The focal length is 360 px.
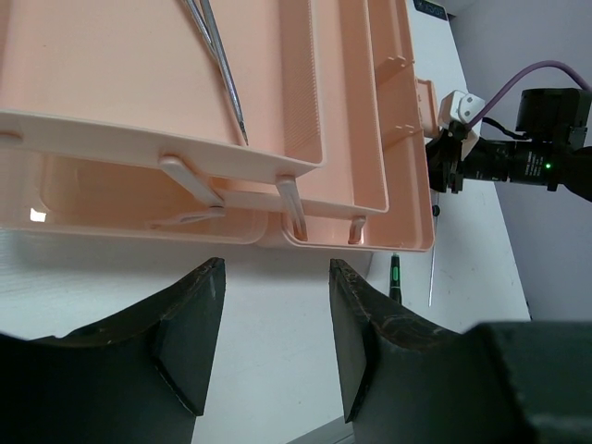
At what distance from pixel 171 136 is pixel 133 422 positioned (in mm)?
132

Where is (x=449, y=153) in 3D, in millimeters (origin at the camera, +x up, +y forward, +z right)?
(98, 488, 216)

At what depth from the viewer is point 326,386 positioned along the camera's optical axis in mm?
454

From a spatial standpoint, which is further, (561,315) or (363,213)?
(561,315)

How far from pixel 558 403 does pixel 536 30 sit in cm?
91.3

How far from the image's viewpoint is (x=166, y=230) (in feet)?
0.964

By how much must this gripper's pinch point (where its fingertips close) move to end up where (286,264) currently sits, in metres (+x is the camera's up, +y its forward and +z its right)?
(-0.032, 0.310, 0.002)

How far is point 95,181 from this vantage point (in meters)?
0.365

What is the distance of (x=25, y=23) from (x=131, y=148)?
84 millimetres

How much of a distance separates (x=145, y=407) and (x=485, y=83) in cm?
93.1

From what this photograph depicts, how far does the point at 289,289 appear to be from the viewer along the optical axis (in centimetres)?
45.5

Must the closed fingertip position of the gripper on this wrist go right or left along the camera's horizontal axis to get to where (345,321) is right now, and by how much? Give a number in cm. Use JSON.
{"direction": "right", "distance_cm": 2.1}

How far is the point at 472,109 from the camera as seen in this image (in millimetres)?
438

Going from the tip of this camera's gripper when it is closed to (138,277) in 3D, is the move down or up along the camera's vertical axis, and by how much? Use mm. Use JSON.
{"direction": "down", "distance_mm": 37}

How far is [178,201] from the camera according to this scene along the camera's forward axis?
15.94 inches

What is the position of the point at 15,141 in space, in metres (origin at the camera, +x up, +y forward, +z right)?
(0.038, 0.161, -0.123)

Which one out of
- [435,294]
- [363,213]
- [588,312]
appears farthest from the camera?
[588,312]

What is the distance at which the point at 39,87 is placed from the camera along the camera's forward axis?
0.178 metres

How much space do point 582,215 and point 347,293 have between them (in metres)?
0.779

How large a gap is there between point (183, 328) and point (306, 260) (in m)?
0.386

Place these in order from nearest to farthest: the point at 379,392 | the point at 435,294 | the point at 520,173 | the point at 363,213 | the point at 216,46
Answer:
the point at 379,392, the point at 216,46, the point at 363,213, the point at 520,173, the point at 435,294

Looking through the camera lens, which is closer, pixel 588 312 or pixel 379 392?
pixel 379 392

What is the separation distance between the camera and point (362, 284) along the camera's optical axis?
0.365 ft

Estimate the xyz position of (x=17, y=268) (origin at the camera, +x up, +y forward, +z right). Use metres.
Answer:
(-0.038, 0.317, -0.240)

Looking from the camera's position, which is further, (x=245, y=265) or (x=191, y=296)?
(x=245, y=265)

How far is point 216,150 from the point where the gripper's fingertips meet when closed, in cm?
7.4

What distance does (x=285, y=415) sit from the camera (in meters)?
0.418
